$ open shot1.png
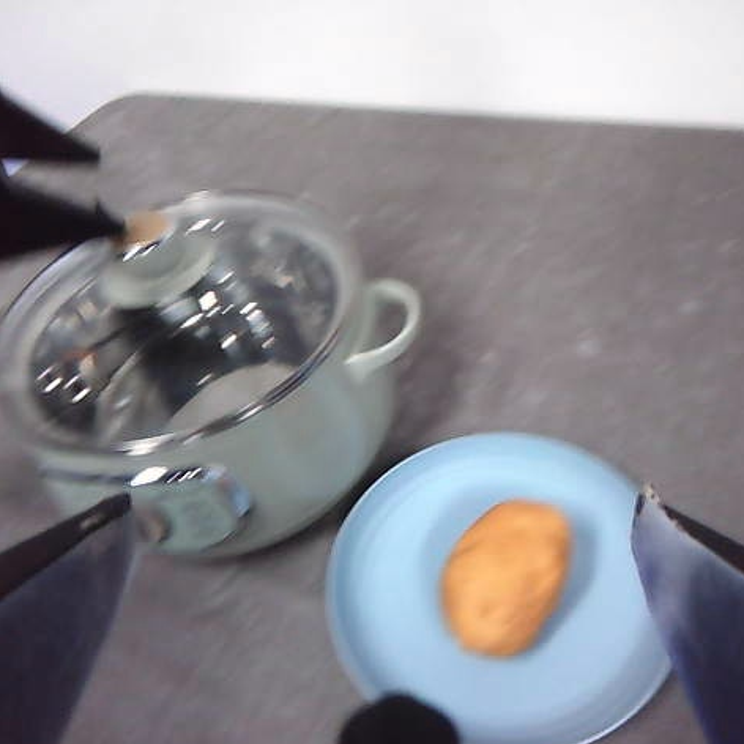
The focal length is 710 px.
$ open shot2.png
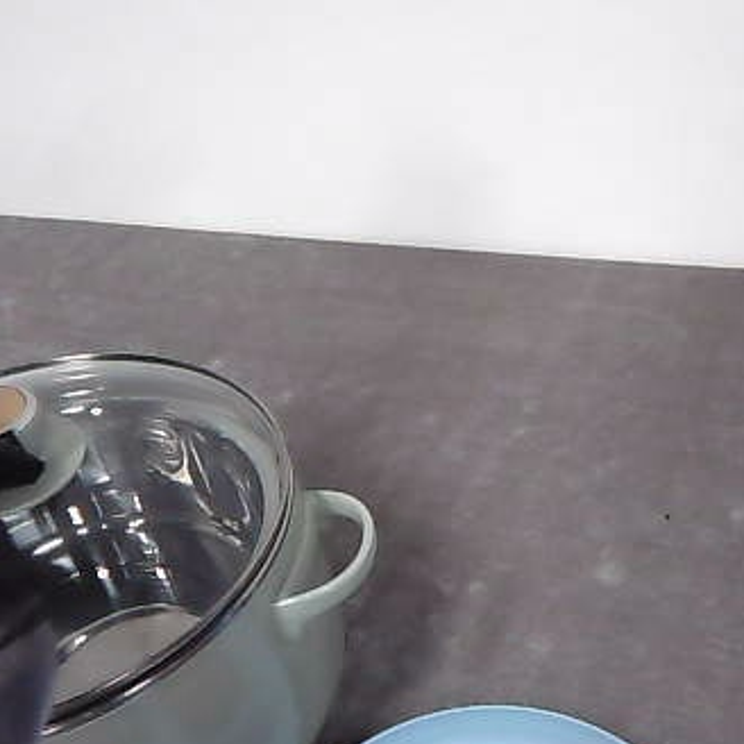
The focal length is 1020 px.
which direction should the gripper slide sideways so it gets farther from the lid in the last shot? right
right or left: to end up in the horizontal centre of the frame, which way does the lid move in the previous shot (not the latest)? right
